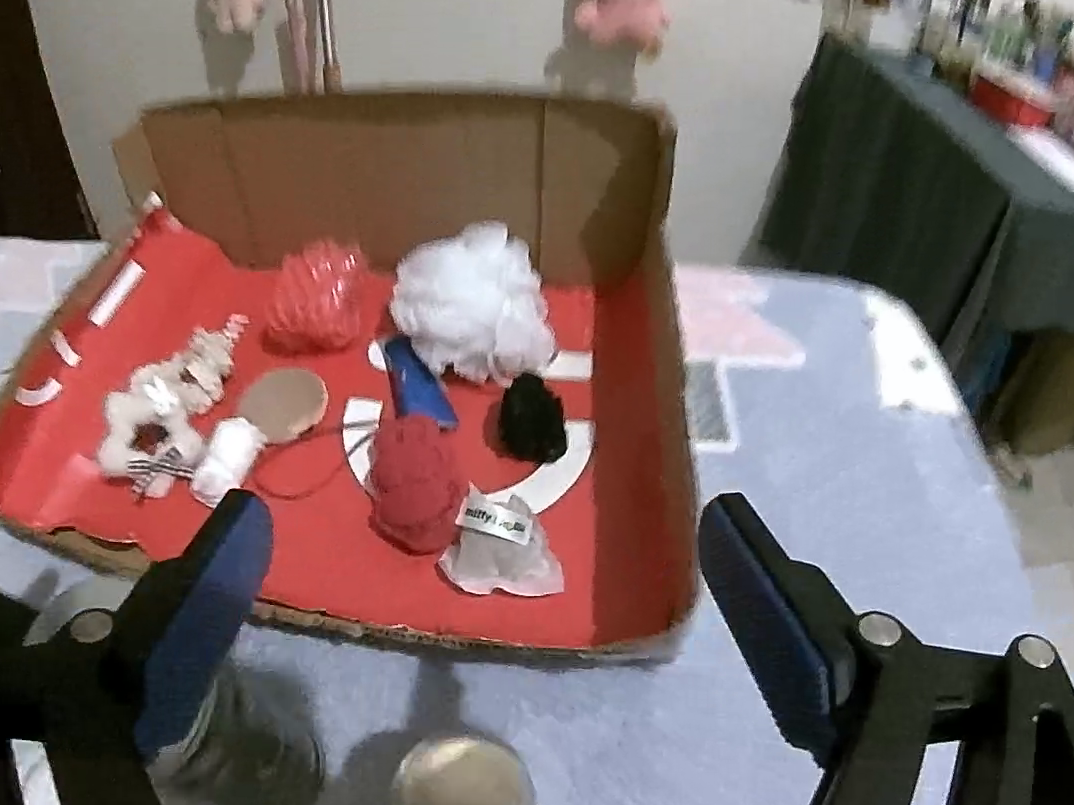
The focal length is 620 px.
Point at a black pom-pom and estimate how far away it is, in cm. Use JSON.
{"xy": [533, 434], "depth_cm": 30.0}
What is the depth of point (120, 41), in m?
1.175
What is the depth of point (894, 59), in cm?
87.2
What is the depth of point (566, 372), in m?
0.362
